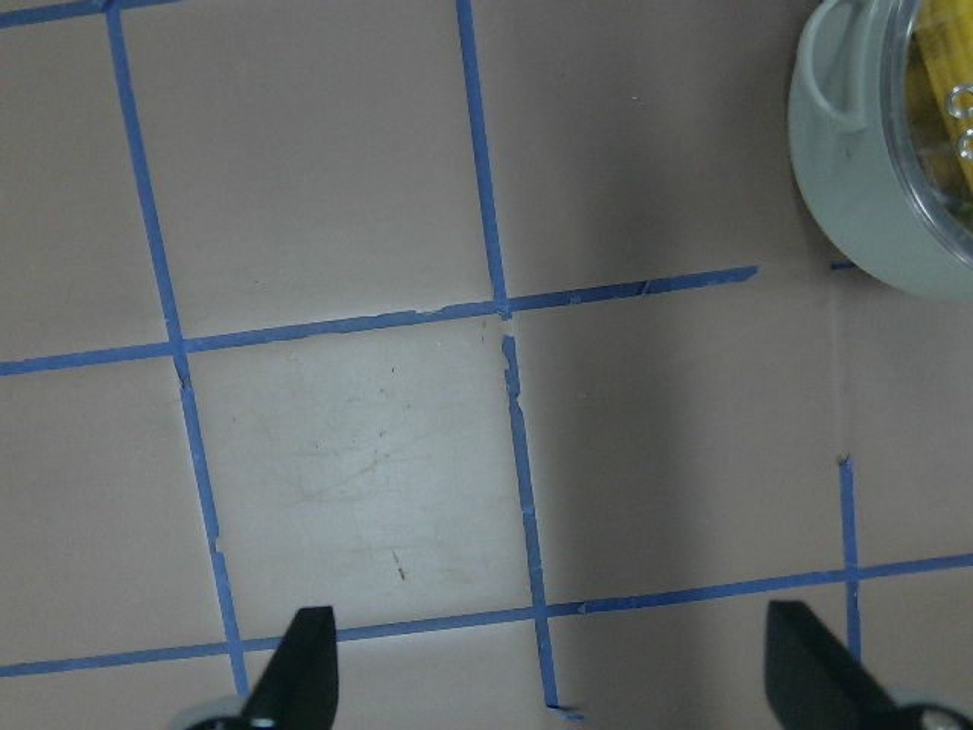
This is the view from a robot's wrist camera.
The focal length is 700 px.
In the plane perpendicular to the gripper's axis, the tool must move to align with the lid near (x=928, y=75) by 0.244 m to the right and 0.200 m up.
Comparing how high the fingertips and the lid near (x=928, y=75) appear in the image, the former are lower.
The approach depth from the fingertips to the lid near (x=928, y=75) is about 0.281 m.
